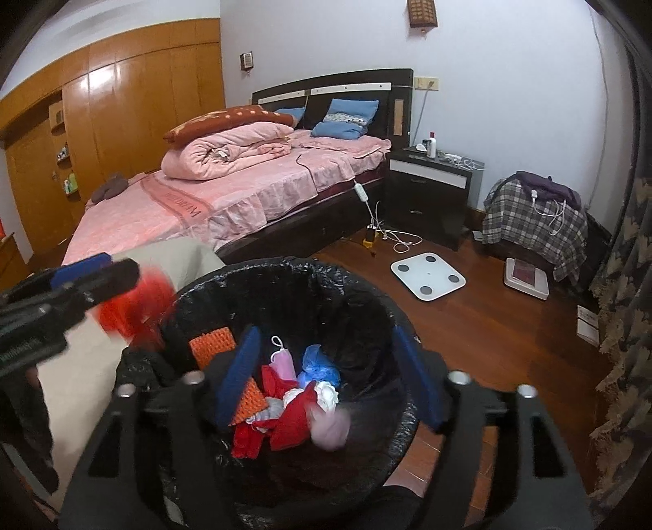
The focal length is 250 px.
**Question:** Looking from the camera, how much further away is the spot at (294, 193) than the spot at (234, 462)?
(A) 86.0 centimeters (B) 27.8 centimeters (C) 48.9 centimeters
**Answer:** (A) 86.0 centimeters

**Question:** Depth reading at the spot at (293, 75)?
(A) 181.8 centimeters (B) 93.2 centimeters
**Answer:** (A) 181.8 centimeters

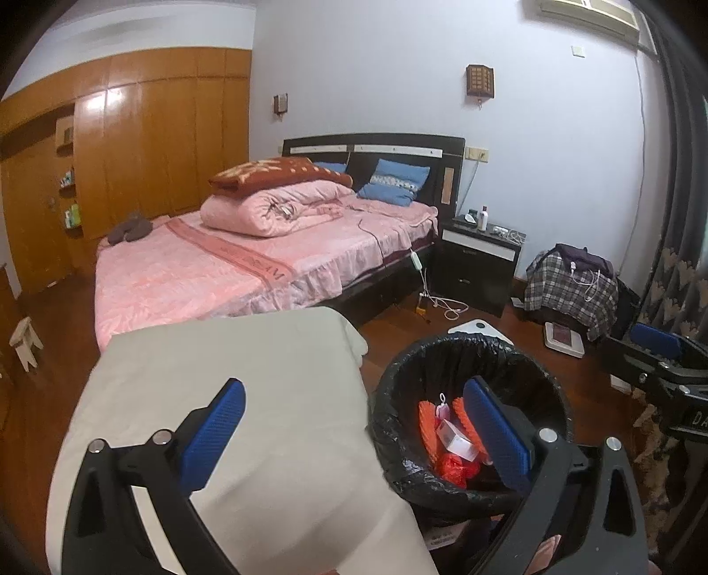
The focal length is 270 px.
**Question:** Looking from the camera, how much further away is the spot at (209, 170) than the spot at (370, 251)?
(A) 144.4 centimeters (B) 227.4 centimeters
**Answer:** (A) 144.4 centimeters

**Question:** Depth reading at the spot at (375, 457)?
(A) 30.8 centimeters (B) 21.0 centimeters
**Answer:** (A) 30.8 centimeters

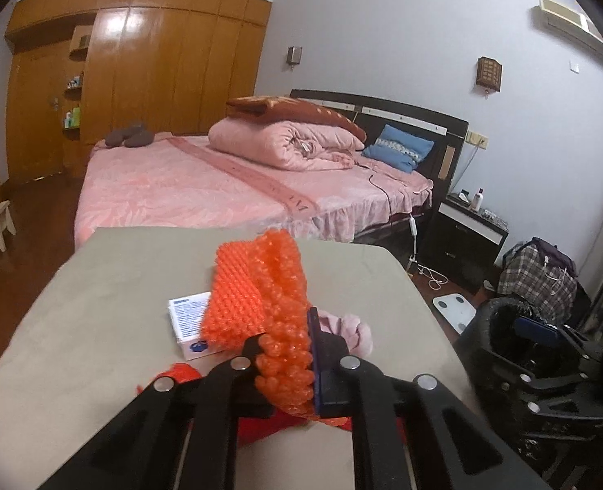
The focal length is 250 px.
**Question:** Looking from the camera, how much further away is the spot at (285, 149) than the spot at (187, 178)?
(A) 69.3 centimeters (B) 31.4 centimeters (C) 21.1 centimeters (D) 46.7 centimeters
**Answer:** (C) 21.1 centimeters

**Question:** Depth reading at the spot at (206, 106)?
(A) 1095.0 centimeters (B) 266.6 centimeters (C) 540.3 centimeters
**Answer:** (B) 266.6 centimeters

